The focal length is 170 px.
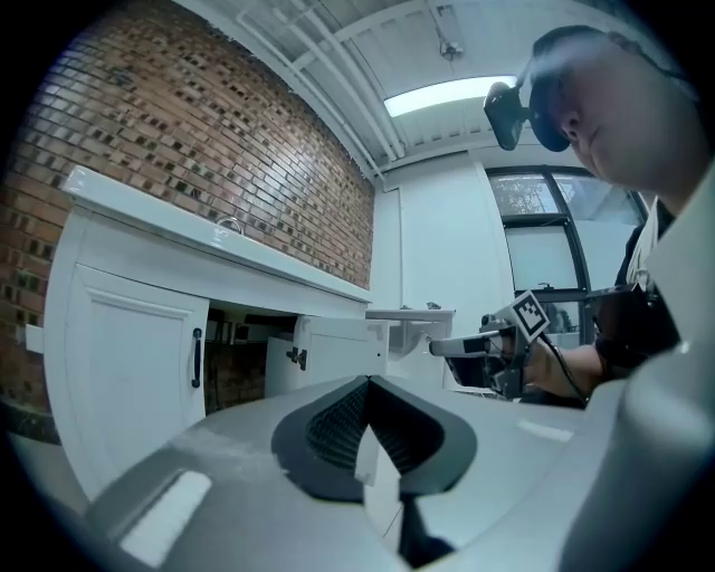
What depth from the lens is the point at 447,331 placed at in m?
0.97

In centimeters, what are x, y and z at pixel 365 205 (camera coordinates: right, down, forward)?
(6.6, -92.7, 178.1)

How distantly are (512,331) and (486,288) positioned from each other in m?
1.31

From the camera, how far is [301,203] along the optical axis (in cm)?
103.9

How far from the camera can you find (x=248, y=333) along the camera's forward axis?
2.203 ft

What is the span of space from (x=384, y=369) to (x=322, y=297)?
336 mm

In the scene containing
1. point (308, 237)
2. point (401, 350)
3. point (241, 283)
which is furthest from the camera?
point (401, 350)

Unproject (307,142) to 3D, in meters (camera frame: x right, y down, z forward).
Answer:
(-0.417, -1.160, 1.071)

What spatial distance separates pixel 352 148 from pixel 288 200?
123.6 centimetres

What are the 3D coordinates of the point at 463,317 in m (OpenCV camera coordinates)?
(0.853, 0.253, 1.260)

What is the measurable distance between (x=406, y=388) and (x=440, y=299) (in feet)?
4.80

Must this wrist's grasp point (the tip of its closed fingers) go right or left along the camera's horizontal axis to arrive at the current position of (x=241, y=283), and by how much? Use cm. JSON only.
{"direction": "left", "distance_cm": 29.1}

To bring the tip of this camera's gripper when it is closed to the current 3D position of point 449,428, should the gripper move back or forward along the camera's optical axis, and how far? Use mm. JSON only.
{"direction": "back", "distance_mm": 63}

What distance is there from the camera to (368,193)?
6.086 ft

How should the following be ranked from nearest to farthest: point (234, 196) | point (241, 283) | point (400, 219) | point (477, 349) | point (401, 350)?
point (477, 349) → point (241, 283) → point (234, 196) → point (401, 350) → point (400, 219)

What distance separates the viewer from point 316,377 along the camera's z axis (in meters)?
0.43

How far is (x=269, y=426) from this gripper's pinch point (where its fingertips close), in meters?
0.07

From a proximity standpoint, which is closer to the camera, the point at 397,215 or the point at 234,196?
the point at 234,196

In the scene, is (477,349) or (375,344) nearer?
(477,349)

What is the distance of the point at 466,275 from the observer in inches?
51.88

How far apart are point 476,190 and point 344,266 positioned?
1.57 metres

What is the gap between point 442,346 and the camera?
226mm

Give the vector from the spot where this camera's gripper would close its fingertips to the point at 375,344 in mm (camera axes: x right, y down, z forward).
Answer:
(27, 73, 250)

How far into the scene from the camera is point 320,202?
1189mm

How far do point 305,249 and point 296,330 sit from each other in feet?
2.30

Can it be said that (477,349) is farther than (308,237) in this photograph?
No

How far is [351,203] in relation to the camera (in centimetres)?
154.7
